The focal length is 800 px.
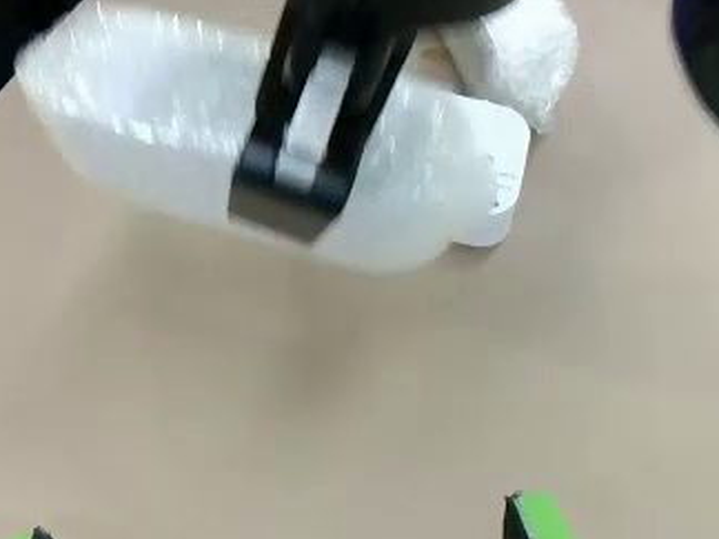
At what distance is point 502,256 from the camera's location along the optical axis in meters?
0.464

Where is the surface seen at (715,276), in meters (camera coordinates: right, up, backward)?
(0.218, -0.002, -0.458)

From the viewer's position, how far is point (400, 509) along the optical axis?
0.414 metres

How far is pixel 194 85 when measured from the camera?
0.896 feet

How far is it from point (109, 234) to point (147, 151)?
0.706 feet

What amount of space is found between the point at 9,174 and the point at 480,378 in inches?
12.76

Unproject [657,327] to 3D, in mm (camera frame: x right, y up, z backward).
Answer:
(175, -32, -448)

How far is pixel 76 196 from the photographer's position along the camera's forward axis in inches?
18.97

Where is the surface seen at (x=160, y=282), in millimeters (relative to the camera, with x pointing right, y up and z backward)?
(-116, -7, -461)

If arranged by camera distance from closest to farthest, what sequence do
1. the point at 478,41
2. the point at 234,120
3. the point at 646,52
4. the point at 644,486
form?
the point at 234,120 < the point at 644,486 < the point at 478,41 < the point at 646,52

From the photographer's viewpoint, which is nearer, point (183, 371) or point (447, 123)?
point (447, 123)

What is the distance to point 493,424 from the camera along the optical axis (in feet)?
1.410

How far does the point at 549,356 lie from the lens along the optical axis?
443mm

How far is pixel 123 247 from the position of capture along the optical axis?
0.469 meters

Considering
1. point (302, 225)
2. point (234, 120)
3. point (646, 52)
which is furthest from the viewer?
point (646, 52)

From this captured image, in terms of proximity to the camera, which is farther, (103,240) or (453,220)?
(103,240)

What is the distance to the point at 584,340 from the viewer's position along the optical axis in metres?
0.446

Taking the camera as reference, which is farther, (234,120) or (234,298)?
(234,298)

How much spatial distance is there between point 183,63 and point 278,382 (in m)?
0.214

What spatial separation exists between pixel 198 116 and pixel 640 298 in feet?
0.971

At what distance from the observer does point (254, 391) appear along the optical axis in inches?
17.22

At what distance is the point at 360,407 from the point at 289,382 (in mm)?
42

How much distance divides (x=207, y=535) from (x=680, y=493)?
0.263 m
